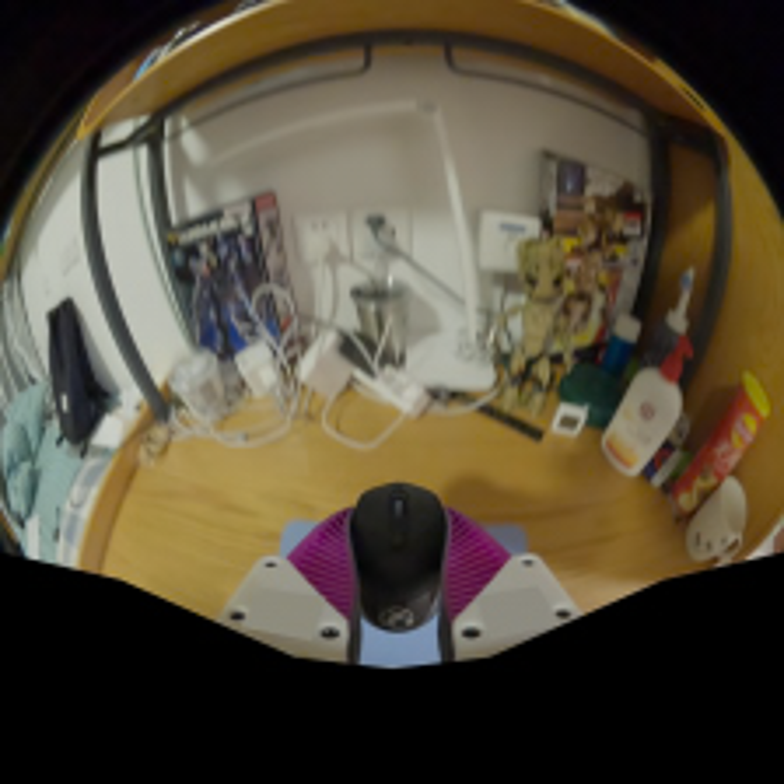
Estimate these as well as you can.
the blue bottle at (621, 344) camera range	39.0 cm.
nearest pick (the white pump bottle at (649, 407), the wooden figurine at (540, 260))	The white pump bottle.
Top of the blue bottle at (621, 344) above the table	12.6 cm.
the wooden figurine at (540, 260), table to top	22.0 cm.
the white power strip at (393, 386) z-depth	41.5 cm.
